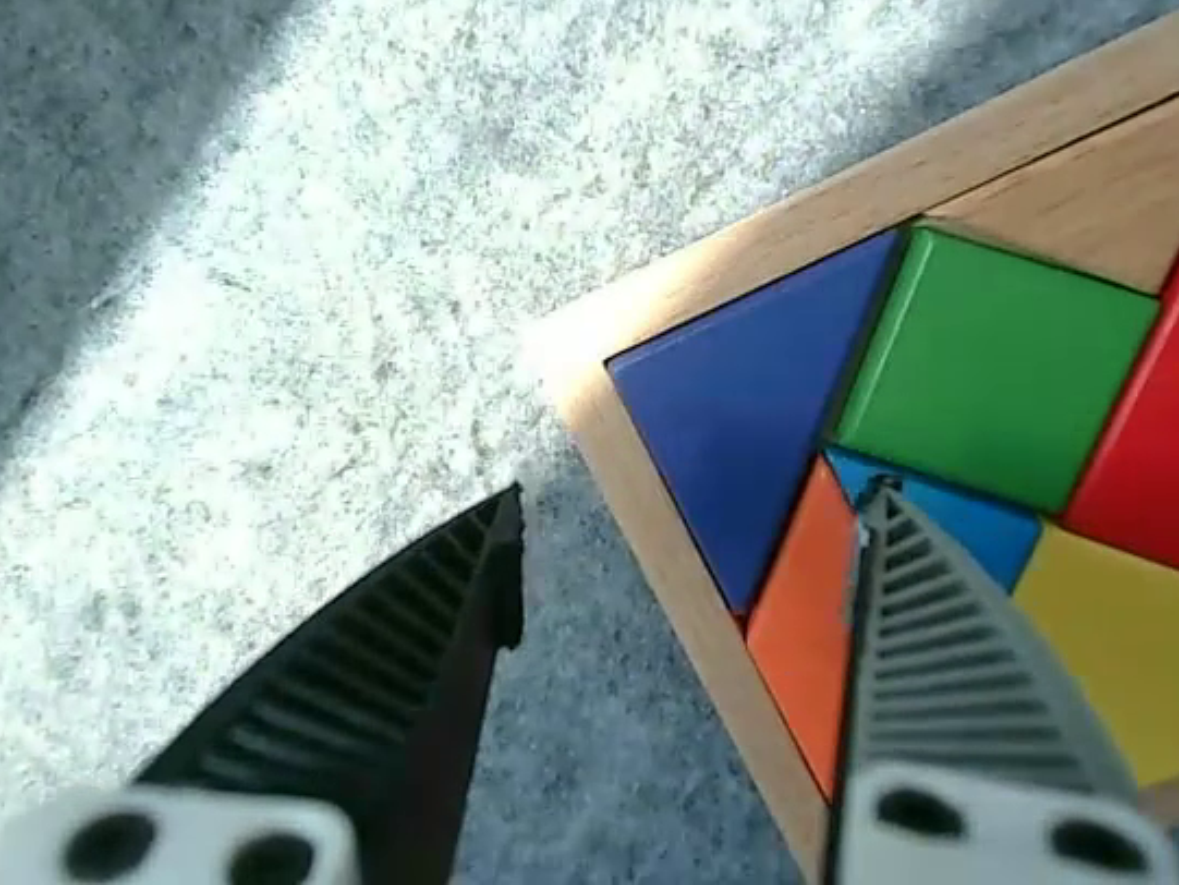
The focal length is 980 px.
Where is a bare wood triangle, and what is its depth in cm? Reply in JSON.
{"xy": [1125, 190], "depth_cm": 13.8}
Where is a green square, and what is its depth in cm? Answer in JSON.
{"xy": [994, 365], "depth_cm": 14.5}
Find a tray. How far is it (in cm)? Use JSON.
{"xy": [798, 240], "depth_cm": 14.8}
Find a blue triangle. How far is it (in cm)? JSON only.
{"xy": [755, 395], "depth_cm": 15.3}
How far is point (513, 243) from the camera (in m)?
0.16
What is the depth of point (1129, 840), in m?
0.07
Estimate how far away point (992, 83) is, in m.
0.15
